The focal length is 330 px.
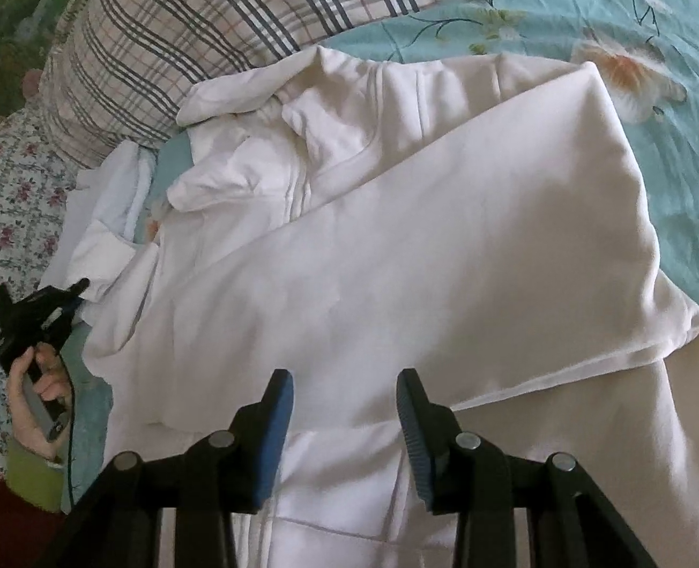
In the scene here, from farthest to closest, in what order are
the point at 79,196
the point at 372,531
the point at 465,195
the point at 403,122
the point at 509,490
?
the point at 79,196
the point at 403,122
the point at 465,195
the point at 372,531
the point at 509,490

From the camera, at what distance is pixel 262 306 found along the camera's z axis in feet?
0.763

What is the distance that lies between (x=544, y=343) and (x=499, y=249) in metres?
0.062

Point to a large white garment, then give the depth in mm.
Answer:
(400, 273), 204 mm

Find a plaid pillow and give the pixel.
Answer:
(217,10)

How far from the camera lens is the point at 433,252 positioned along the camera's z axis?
197mm

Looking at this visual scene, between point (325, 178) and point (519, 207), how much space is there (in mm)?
154

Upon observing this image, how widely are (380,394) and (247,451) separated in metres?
0.111

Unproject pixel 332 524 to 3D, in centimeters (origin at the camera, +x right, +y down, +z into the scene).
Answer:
(-0.9, 13.1, 14.6)

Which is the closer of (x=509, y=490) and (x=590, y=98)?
(x=509, y=490)

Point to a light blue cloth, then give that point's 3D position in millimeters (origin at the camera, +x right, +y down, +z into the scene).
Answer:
[105, 210], at (-412, -129, 441)

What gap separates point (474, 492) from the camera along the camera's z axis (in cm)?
5.9

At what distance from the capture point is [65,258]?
478 millimetres

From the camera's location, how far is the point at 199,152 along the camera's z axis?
401mm

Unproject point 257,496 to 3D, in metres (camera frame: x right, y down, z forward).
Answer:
(-0.022, 0.051, 0.065)

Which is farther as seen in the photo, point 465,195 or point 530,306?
point 465,195

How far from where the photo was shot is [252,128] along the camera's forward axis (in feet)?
1.155

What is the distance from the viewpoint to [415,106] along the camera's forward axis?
0.219 metres

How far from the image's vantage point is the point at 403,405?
10.6 centimetres

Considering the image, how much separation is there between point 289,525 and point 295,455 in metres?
0.046
